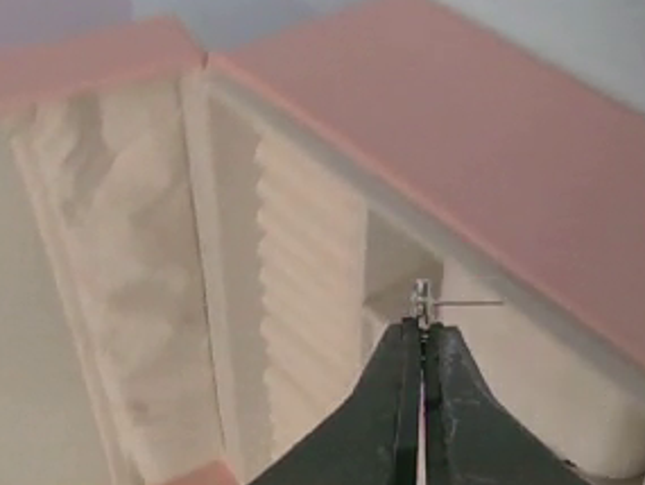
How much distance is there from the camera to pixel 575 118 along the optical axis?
0.781ft

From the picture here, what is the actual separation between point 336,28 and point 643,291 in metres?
0.132

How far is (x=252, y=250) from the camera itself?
316mm

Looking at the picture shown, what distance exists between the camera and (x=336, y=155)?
0.232 metres

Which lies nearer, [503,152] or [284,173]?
[503,152]

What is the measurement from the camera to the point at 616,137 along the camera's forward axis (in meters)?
0.232

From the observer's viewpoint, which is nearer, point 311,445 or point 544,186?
point 311,445

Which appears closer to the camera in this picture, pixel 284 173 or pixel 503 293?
pixel 503 293

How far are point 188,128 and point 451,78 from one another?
0.089m

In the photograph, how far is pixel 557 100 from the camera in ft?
0.802

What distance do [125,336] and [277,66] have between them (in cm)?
12.9

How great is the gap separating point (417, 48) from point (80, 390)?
186 mm

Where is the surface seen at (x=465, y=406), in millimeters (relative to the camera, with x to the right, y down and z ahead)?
(17, 19, 104)

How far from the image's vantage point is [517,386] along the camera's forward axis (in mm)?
218

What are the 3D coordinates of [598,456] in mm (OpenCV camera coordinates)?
(67, 52, 209)

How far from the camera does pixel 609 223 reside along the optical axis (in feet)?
0.680

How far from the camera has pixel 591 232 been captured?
204mm

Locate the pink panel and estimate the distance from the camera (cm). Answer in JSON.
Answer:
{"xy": [539, 166], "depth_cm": 22.3}

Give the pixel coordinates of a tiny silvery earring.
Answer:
(431,295)
